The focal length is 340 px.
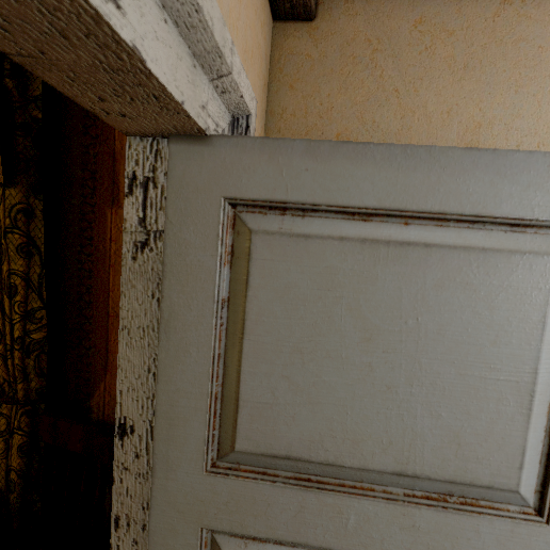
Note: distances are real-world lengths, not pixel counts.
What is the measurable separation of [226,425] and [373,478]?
39cm

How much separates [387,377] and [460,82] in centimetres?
121

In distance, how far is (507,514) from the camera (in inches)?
29.4

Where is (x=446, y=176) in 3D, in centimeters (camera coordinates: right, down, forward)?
(38, -22, 76)

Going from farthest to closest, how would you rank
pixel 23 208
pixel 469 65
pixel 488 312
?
1. pixel 23 208
2. pixel 469 65
3. pixel 488 312

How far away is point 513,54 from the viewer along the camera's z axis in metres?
1.31

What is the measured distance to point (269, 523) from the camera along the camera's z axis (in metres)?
0.83

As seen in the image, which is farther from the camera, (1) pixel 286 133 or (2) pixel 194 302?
(1) pixel 286 133

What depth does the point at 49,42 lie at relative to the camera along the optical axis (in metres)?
0.53

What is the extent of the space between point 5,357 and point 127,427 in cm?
95

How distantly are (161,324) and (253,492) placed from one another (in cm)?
49

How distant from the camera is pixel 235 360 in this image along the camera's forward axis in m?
0.84

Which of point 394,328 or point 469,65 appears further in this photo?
point 469,65

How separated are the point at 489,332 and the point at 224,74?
832mm

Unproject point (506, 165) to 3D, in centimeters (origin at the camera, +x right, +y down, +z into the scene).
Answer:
(50, -23, 74)

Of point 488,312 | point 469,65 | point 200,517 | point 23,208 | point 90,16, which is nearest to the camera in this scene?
point 90,16

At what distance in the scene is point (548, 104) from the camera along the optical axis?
1290mm

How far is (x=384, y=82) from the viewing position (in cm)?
138

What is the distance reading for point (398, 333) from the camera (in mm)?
773

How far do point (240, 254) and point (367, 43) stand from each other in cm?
111

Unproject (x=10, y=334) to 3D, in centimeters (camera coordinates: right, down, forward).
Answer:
(-110, 25, 147)

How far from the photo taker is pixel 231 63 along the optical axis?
799 millimetres

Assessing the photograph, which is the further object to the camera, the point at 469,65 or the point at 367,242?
the point at 469,65
